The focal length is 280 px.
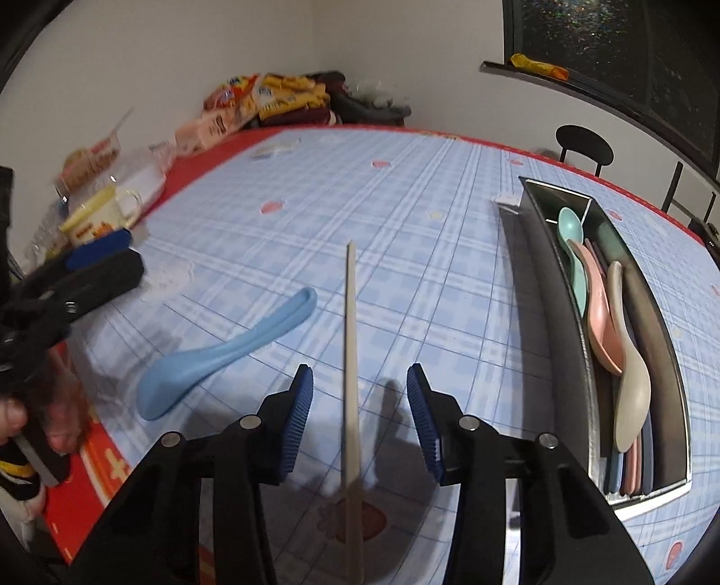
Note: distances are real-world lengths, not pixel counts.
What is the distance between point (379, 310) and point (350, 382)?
52 mm

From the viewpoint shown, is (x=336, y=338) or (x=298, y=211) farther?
(x=298, y=211)

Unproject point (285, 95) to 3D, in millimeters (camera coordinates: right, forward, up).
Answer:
(-257, 757, 719)

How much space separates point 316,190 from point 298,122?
0.57 meters

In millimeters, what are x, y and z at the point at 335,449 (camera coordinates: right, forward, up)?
(-11, 121, -73)

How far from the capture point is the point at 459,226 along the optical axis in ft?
0.77

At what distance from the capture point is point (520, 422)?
11.8cm

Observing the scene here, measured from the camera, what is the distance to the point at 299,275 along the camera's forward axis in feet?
0.67

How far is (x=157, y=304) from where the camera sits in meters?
0.20

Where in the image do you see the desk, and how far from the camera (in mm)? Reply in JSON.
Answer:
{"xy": [404, 203], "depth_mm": 267}

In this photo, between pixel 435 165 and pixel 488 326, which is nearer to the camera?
pixel 488 326

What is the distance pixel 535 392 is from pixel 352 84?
3.814 feet

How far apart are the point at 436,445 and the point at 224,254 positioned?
23.5 cm

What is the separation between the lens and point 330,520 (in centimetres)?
9.6

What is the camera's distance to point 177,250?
0.25 metres

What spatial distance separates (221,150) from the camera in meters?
0.52

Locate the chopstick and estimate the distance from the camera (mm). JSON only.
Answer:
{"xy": [349, 360], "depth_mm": 154}

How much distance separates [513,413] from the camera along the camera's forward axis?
0.401 ft

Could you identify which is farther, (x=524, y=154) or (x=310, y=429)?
(x=524, y=154)
